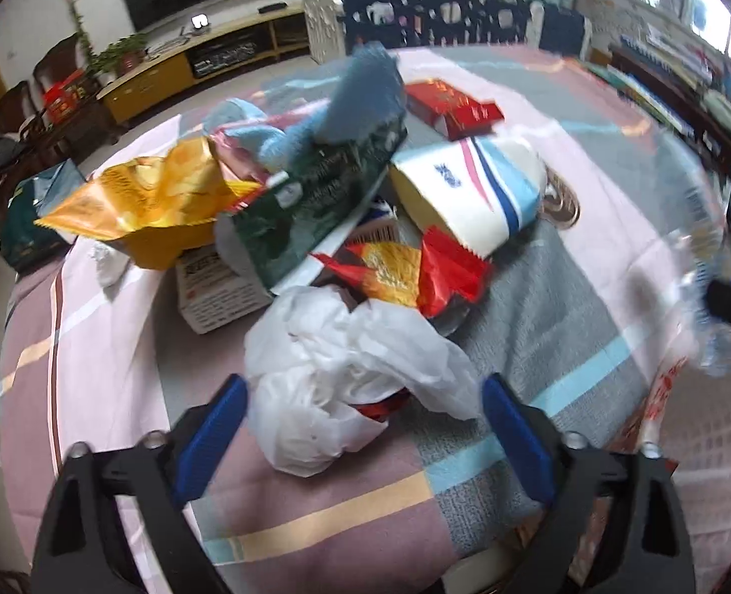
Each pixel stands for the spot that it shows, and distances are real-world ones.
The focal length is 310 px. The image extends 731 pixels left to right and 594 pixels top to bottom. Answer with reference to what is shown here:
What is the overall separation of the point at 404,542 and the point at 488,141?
23.1 cm

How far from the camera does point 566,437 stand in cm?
6.8

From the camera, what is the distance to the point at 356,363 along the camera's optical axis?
0.317 feet

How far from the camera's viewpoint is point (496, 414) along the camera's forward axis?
96mm

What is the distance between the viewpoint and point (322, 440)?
0.094m

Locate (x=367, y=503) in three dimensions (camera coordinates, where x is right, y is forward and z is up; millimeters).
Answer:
(1, 116, -93)

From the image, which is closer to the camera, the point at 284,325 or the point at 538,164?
the point at 284,325

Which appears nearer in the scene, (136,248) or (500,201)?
(136,248)

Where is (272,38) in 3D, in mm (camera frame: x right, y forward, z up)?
(-612, 1431, 1708)

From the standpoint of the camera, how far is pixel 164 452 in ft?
0.202

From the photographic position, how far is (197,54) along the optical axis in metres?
1.285

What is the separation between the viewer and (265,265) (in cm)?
13.3

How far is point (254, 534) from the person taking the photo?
0.355ft

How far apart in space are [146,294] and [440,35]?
166.8 cm

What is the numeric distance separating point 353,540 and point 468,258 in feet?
0.455

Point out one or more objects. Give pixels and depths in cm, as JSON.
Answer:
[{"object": "white plastic bag", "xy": [346, 372], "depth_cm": 9.6}]

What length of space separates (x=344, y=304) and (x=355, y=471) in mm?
80

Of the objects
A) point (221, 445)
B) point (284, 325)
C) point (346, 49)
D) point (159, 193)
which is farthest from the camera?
point (346, 49)
